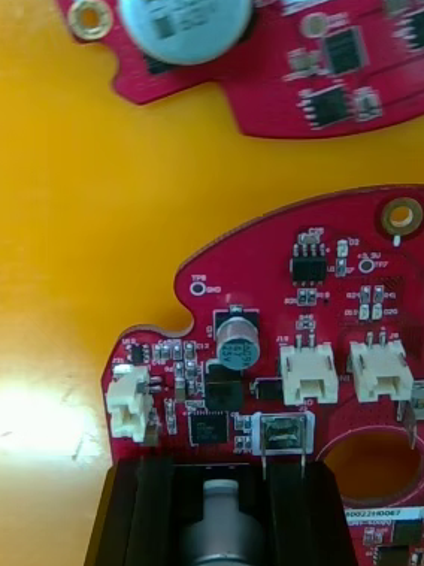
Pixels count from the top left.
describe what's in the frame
Two populated circuit boards lie on a yellow-orange surface, with a dark gripper at the bottom edge.
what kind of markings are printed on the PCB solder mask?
Small white labels and outlines.
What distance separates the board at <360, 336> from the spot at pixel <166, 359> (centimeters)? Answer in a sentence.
From the board at <360, 336> to the spot at pixel <166, 359> it is 3.2 cm.
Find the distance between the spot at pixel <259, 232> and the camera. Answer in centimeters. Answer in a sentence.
Relative to the camera, the spot at pixel <259, 232> sits at a depth of 8.9 cm.
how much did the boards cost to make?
Can't tell from a photo.
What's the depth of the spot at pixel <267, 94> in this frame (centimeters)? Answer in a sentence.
The camera's distance to the spot at pixel <267, 94> comes out to 8.9 cm.
